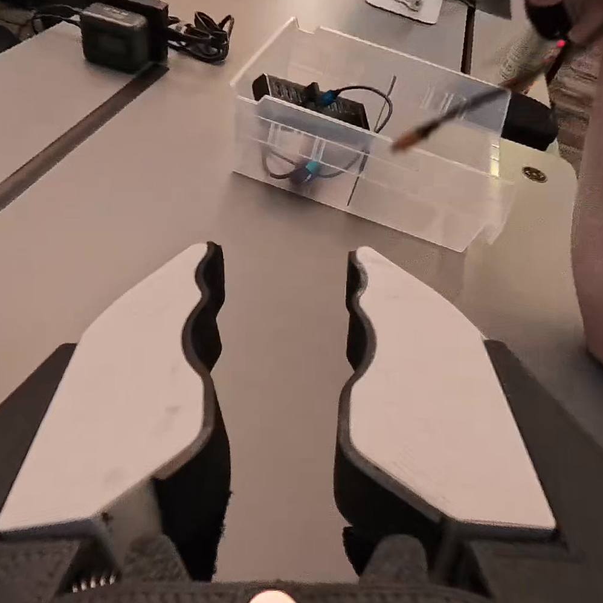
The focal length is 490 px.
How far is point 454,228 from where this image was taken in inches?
19.75

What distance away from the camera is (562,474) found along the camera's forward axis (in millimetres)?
71

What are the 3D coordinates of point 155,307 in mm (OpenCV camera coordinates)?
(-31, 1, 101)

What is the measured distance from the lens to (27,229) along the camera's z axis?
413 millimetres

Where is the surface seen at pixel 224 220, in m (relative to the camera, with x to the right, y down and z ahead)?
(-0.078, -0.081, 0.476)

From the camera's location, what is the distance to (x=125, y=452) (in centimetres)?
7.2

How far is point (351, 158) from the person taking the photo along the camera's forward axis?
0.47 m

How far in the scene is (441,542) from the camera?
0.07 m

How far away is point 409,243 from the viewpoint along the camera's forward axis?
1.699 feet

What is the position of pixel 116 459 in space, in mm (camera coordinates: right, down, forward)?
(-27, 23, 71)

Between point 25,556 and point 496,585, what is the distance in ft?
0.18

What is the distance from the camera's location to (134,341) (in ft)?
0.30

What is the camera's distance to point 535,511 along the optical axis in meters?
0.07
